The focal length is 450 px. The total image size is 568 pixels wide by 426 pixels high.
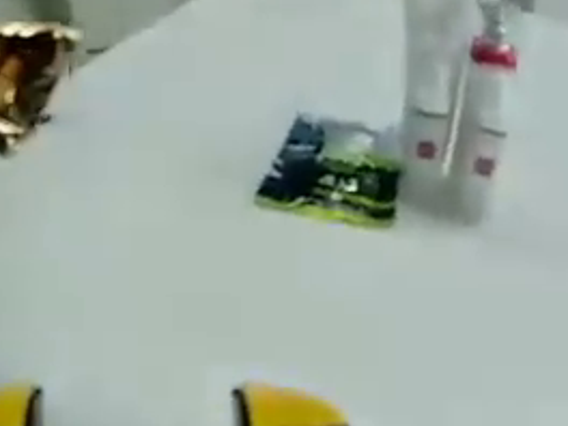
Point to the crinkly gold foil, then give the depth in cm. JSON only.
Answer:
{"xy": [16, 80], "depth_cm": 14.2}

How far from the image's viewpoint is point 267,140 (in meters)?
0.453

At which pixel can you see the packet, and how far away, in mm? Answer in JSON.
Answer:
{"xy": [330, 173], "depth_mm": 399}

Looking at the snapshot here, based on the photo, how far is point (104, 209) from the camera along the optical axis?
362 millimetres

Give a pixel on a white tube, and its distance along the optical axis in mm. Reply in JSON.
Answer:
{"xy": [437, 87], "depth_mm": 313}

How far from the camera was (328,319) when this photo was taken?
0.281 m

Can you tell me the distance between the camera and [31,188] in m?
0.388

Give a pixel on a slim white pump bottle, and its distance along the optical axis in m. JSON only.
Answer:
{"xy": [487, 104], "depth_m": 0.304}

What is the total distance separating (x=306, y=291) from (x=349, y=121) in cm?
24.7

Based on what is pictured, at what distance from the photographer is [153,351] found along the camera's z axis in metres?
0.256

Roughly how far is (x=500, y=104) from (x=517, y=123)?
23.4cm

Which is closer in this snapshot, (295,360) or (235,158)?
(295,360)

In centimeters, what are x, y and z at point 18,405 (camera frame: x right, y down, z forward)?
(-5.5, 4.5, 8.1)

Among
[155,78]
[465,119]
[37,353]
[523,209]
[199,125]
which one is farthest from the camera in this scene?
[155,78]

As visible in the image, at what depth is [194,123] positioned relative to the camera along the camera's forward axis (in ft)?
1.597

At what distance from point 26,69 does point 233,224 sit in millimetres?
223

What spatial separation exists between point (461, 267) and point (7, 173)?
44.0cm

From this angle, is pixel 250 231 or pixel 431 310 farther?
pixel 250 231

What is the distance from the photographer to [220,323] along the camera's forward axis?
0.276 metres

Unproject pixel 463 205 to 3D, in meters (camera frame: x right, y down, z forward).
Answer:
(0.150, -0.004, 0.351)

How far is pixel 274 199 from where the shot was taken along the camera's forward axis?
0.372m
